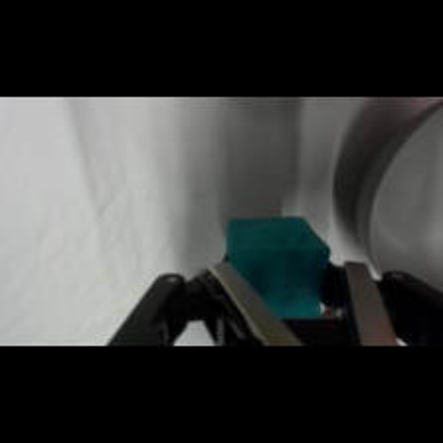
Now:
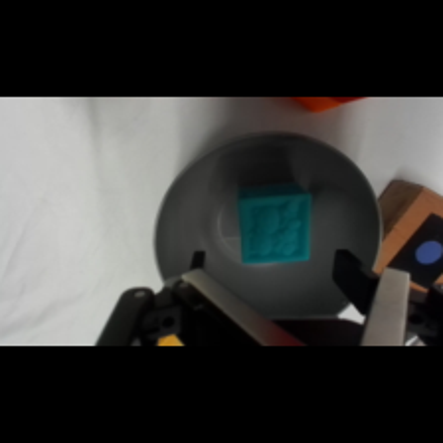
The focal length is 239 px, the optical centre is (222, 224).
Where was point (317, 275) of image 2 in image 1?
out of view
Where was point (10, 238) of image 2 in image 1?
[157, 239]
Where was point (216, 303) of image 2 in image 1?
on the gripper
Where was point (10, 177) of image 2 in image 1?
[163, 172]
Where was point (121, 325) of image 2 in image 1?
on the gripper
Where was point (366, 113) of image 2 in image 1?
out of view
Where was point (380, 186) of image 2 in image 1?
out of view
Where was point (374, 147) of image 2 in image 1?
out of view
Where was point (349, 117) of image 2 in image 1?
out of view
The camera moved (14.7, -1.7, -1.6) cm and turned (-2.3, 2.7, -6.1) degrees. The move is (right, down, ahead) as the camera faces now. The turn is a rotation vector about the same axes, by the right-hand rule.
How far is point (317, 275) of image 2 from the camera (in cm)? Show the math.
In image 1: out of view, so can't triangulate
Depth by eye ≈ 24.2 cm
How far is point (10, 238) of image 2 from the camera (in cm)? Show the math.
In image 1: (157, 239)
Lens distortion: small
Corrected for the turn = (157, 239) rotated by (2.3, -2.7, 6.1) degrees = (144, 222)
Disparity in x = 144 - 10 = 134 px
Pixels from centre = 144 - 222 = -78 px
Depth = (focal length * move right - pixels from centre * move ahead) / disparity = (239 * 14.7 - (-78) * (-1.6)) / 134 = (3513.3 - 124.8) / 134 = 3388.5 / 134 = 25.3 cm
